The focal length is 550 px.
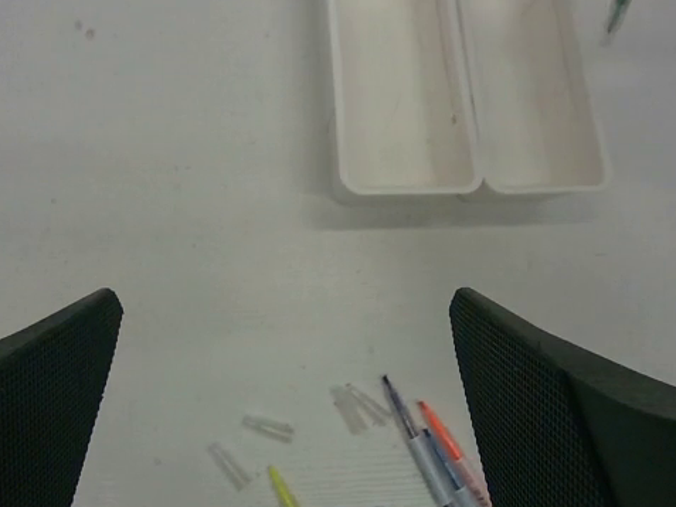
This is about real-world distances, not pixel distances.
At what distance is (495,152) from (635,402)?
390 millimetres

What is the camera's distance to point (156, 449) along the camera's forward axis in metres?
0.354

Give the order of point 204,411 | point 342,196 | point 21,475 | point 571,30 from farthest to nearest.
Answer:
point 571,30 → point 342,196 → point 204,411 → point 21,475

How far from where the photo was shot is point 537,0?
0.453 metres

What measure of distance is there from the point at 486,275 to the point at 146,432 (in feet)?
0.875

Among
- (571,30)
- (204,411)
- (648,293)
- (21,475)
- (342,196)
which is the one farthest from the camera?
(648,293)

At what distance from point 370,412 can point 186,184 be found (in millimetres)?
207

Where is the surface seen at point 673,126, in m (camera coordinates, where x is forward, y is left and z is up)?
(0.492, -0.294, 0.111)

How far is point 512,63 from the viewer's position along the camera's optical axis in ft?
1.522

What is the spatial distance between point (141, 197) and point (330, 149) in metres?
0.143

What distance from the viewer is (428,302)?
412mm

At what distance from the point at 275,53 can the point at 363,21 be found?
7.7 cm

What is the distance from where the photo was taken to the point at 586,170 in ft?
1.349

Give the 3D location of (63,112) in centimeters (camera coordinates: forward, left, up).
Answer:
(38.4, 19.9, 10.2)

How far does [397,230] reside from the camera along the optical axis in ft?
1.373

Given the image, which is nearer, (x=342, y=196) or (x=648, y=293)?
(x=342, y=196)

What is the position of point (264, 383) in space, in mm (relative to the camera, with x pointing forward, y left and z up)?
(376, 50, -88)

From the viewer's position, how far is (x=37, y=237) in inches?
14.34

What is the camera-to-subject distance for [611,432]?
79mm

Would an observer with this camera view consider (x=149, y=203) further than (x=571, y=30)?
No

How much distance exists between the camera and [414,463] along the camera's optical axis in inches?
15.20

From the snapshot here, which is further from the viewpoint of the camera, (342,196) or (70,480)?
(342,196)

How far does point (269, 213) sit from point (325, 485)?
0.625 ft
